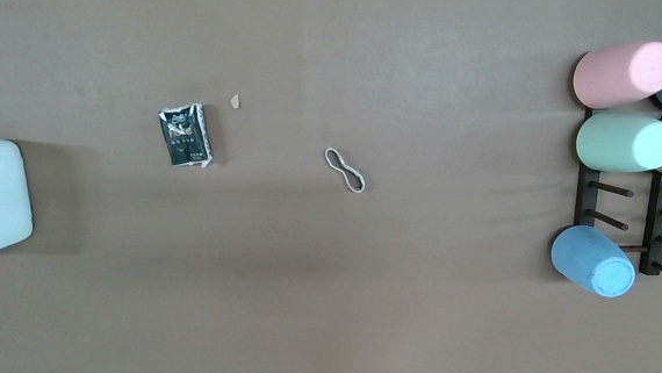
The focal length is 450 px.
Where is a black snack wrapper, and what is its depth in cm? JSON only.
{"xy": [187, 136], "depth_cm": 59.9}
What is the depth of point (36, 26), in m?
0.580
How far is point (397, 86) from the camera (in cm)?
60.2
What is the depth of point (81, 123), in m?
0.611
